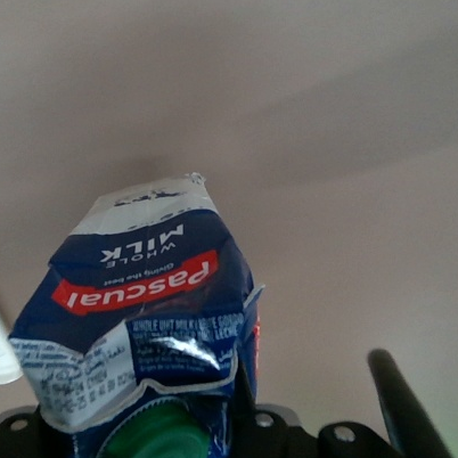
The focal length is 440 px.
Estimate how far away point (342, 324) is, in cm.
49.7
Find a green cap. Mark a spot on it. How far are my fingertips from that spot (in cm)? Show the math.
Where the fingertips would meet: pixel (152, 379), depth ≈ 16.4 cm
Green cap: pixel (149, 456), depth ≈ 11.8 cm
Forward = object depth - fingertip depth = 11.8 - 16.4 = -4.6 cm
Right of the fingertips ≈ 0.2 cm
Down from the fingertips ≈ 0.4 cm
Total distance = √(forward² + right² + down²) = √((-4.6)² + 0.2² + 0.4²) = 4.6 cm
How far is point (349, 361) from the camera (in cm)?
52.4
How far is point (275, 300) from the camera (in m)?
0.491
